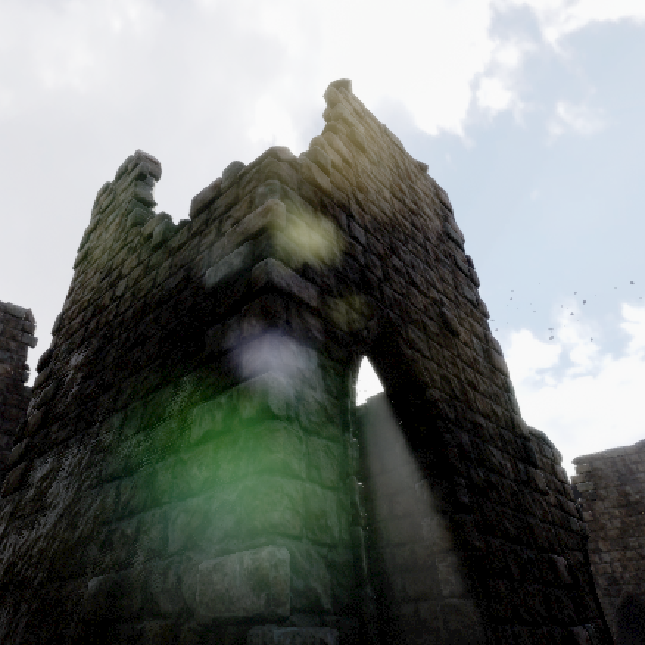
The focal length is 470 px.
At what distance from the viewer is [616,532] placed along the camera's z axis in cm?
2257

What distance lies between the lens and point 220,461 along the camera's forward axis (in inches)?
154

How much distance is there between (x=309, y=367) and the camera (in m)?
4.35

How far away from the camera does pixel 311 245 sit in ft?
17.4

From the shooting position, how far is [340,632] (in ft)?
11.2

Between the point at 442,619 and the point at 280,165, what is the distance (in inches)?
204

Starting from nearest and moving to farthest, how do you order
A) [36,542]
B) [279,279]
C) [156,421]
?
[279,279] < [156,421] < [36,542]

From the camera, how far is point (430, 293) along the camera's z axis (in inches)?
303

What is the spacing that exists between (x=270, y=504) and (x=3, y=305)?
15.4 metres

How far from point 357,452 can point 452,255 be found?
20.8ft

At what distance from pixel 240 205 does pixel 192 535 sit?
3538 mm

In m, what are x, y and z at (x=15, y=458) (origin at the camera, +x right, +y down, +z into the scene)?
(-4.71, 2.07, 7.10)

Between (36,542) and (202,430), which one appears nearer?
(202,430)

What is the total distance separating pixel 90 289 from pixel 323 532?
6.59 meters

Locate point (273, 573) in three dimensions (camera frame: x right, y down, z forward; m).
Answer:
(-0.32, 1.58, 3.10)

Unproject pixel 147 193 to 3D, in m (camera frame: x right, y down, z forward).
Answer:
(-3.54, -2.63, 9.17)

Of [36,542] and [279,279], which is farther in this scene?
[36,542]

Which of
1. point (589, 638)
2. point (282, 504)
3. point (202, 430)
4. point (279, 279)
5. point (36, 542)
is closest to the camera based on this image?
point (282, 504)

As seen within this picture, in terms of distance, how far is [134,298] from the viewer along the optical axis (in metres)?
6.62

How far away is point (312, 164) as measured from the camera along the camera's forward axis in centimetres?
611

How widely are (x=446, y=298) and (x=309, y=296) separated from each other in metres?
4.13

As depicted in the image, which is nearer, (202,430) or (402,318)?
(202,430)

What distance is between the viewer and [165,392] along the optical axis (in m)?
4.95
